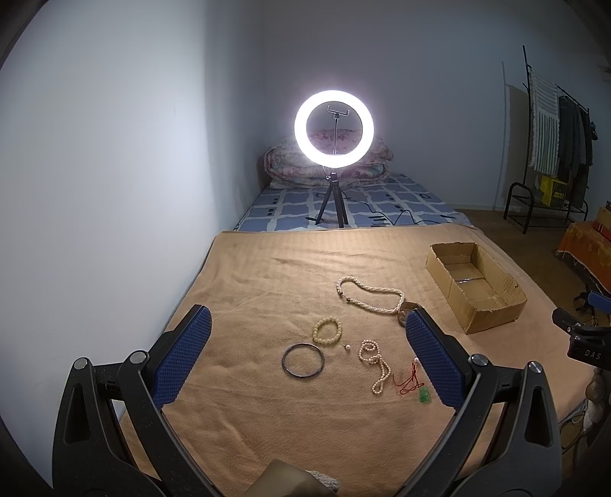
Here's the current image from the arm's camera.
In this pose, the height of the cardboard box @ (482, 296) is 70 mm.
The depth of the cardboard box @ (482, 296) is 435 mm.
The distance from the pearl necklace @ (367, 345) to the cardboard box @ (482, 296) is 321 mm.
